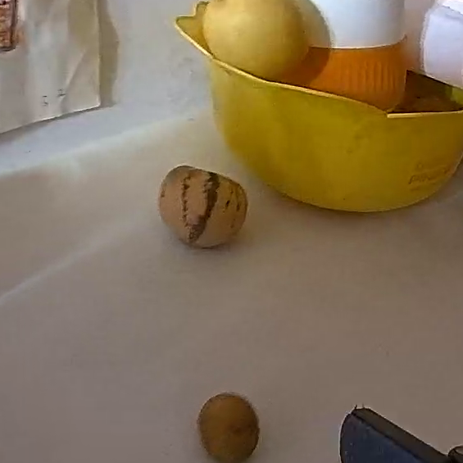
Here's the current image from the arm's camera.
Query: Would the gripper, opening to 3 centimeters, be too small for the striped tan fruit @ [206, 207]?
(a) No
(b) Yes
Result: b
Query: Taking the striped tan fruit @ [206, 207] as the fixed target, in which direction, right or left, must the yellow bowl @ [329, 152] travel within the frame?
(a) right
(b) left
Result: b
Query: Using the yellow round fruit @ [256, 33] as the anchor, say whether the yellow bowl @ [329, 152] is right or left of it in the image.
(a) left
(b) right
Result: b
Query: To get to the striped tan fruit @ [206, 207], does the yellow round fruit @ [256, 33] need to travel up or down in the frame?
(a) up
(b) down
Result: b
